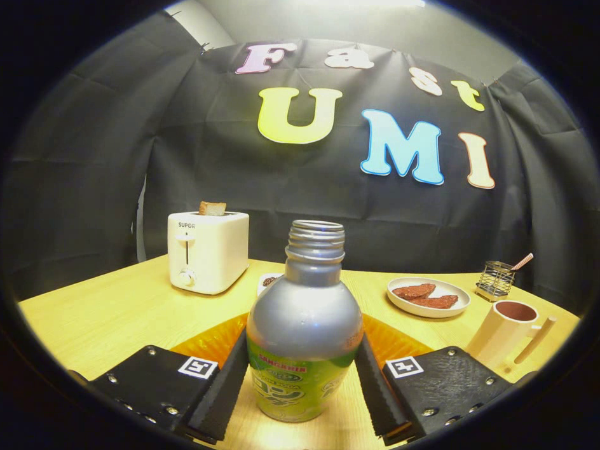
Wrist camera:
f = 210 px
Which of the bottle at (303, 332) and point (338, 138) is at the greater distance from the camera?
point (338, 138)

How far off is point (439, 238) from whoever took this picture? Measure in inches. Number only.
24.8

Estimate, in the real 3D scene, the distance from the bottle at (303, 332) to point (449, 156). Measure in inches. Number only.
34.0

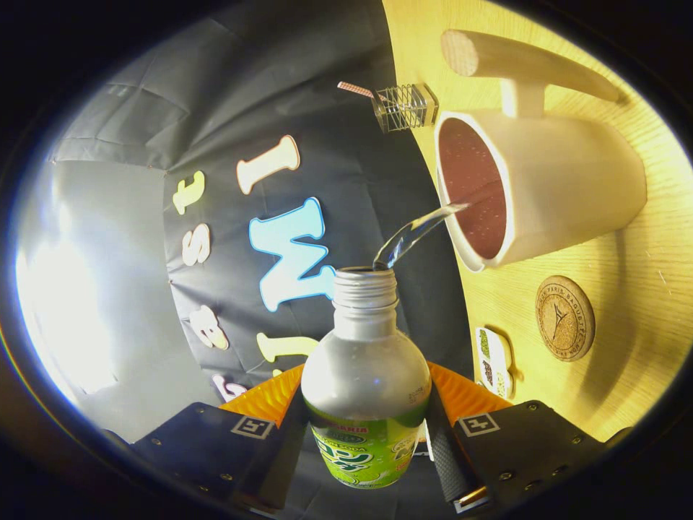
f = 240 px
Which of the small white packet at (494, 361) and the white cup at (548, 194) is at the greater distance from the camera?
small white packet

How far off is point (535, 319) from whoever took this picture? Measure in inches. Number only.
7.0

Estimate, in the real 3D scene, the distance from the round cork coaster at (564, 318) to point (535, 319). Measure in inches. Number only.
2.5

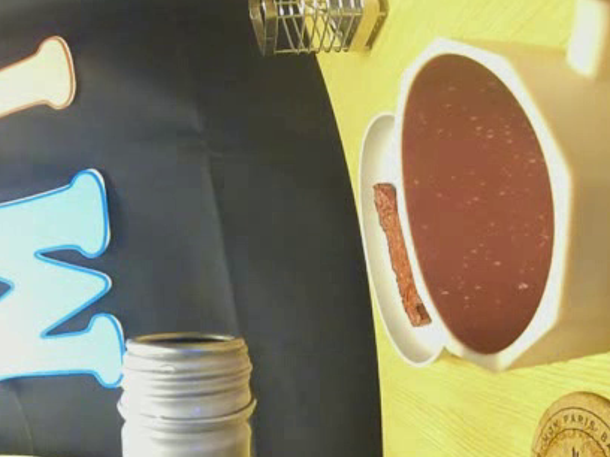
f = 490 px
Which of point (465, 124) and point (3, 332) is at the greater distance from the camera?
point (3, 332)

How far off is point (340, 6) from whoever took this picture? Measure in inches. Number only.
14.5

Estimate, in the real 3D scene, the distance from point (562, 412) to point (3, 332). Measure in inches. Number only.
27.7

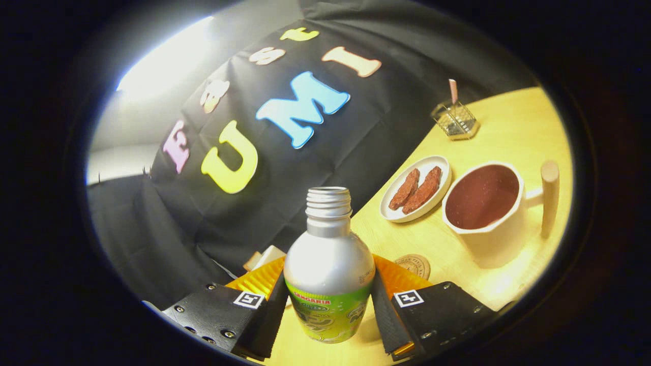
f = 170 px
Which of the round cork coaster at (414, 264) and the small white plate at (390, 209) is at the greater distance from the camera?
small white plate

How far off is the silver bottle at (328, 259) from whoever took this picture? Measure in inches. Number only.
3.6

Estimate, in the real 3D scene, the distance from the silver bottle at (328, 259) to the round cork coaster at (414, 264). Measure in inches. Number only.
6.7

